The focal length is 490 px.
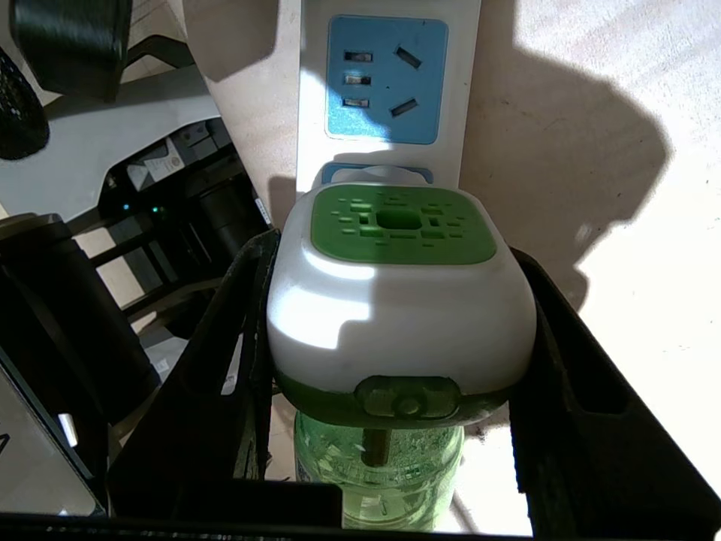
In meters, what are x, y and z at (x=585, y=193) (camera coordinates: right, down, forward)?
(0.083, -0.028, 0.179)

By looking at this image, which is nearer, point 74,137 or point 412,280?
point 412,280

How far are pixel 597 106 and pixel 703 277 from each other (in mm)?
75

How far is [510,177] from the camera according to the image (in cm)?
18.2

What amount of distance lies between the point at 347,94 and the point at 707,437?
19.7 cm

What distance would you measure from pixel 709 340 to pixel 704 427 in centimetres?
3.9

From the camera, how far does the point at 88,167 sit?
73.6 centimetres

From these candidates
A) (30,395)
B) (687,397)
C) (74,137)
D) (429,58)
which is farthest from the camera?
(74,137)

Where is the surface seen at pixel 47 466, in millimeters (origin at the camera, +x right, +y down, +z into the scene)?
(-178, 111, 267)

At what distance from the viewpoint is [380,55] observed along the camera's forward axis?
0.151 meters

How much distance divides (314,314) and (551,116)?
0.134 metres

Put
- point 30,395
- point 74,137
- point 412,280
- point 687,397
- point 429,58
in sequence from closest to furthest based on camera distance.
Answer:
point 412,280
point 429,58
point 687,397
point 30,395
point 74,137

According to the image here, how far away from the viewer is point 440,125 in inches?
6.19

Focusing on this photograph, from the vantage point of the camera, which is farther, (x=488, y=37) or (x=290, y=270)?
(x=488, y=37)

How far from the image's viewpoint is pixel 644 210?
0.582 ft

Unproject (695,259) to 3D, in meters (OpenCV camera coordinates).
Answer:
(0.123, -0.004, 0.179)

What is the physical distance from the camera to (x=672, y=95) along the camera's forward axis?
0.166m

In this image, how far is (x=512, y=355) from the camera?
3.43 inches

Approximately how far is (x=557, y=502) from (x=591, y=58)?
0.148 metres

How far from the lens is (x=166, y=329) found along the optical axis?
84.4 centimetres

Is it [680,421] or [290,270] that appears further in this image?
[680,421]

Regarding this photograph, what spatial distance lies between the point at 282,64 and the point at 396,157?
0.061 meters

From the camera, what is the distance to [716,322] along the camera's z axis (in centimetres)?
18.5
